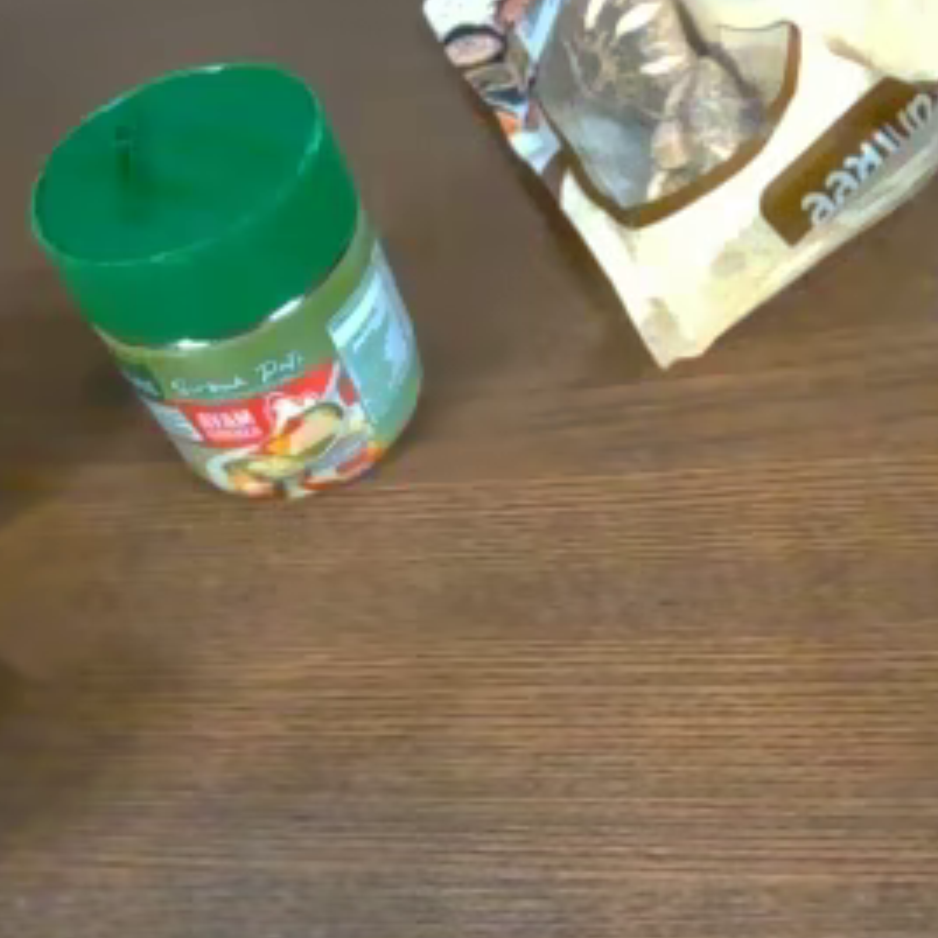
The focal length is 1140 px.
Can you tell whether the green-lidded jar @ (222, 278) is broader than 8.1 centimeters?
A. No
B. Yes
A
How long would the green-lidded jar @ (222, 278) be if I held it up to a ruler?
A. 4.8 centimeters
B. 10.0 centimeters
B
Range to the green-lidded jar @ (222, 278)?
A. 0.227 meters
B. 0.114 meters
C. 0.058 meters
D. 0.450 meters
A
